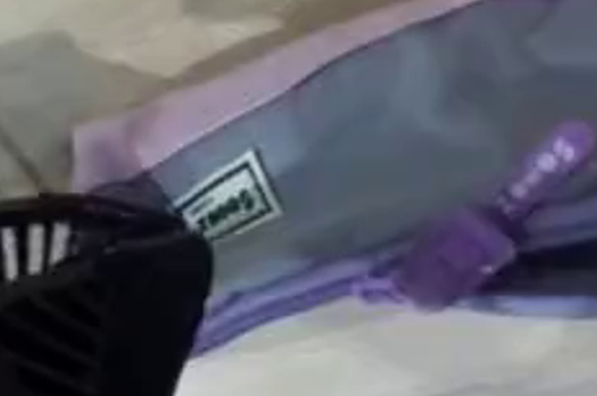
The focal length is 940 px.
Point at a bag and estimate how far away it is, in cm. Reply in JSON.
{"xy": [595, 70], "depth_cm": 22.3}
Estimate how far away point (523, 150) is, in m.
0.220
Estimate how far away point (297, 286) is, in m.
0.241
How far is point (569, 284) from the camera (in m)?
0.228
